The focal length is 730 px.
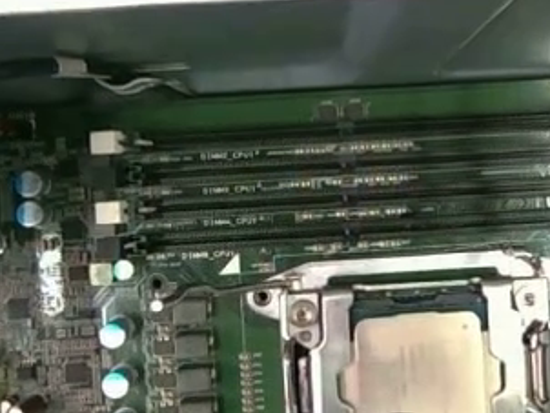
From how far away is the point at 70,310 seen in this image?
0.231 meters

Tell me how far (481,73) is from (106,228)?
121mm

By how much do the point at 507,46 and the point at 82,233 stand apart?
13.8 cm

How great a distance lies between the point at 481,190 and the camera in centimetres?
22.1

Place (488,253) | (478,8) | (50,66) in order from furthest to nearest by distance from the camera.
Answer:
(488,253) > (50,66) > (478,8)

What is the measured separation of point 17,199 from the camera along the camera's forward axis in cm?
22.6

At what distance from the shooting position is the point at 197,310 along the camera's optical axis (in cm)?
22.1

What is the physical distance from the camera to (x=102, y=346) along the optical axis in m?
0.230

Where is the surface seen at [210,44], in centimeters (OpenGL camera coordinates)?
(-1.5, 3.7, -16.7)

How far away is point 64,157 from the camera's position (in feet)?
0.752

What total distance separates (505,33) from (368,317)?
0.319 ft

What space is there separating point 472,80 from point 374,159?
0.038 meters

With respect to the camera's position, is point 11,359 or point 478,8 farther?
point 11,359

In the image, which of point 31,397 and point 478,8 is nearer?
point 478,8

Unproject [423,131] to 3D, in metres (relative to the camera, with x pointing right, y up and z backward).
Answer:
(0.046, 0.023, -0.221)

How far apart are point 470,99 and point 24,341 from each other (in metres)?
0.157

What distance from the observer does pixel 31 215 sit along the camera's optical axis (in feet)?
0.727

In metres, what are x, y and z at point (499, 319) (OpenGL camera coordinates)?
(0.069, -0.034, -0.217)

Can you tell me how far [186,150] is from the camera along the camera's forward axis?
22.5 centimetres

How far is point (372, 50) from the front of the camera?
171 millimetres

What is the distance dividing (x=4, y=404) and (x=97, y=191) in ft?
0.237

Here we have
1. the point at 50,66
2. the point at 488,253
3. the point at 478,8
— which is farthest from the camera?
the point at 488,253
